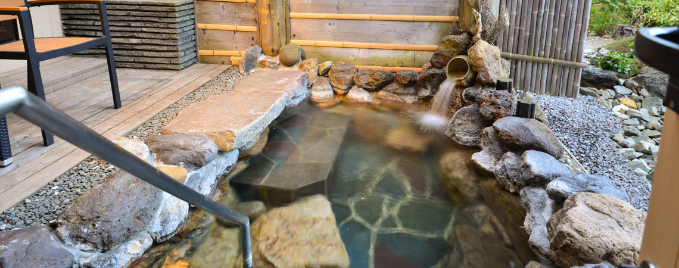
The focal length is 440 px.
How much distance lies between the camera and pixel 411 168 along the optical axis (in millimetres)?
3502

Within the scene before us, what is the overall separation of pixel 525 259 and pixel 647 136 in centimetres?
222

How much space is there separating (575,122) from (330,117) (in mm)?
2244

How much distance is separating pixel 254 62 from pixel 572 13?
11.2 feet

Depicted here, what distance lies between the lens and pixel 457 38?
15.2ft

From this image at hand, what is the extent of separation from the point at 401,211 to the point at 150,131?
187cm

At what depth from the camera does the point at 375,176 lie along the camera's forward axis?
3365mm

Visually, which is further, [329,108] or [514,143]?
[329,108]

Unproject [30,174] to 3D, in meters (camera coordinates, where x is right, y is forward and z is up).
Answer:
(-1.69, 2.43, -0.22)

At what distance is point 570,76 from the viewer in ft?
14.4

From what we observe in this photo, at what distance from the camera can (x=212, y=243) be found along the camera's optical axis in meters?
2.54

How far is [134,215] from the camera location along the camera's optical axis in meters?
2.25

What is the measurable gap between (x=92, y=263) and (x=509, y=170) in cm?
260

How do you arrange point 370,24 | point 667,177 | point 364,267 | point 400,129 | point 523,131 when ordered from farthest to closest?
1. point 370,24
2. point 400,129
3. point 523,131
4. point 364,267
5. point 667,177

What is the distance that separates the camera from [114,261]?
219 cm

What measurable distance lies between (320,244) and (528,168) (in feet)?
4.77

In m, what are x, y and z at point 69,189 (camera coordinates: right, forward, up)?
(-1.45, 2.37, -0.29)

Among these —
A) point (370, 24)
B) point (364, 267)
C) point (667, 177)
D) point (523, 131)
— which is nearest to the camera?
point (667, 177)

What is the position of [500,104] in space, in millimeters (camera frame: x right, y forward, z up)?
(1321, 3633, 242)

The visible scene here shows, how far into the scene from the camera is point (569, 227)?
7.01ft

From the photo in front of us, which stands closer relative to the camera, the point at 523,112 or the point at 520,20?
the point at 523,112

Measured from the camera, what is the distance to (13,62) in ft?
14.8
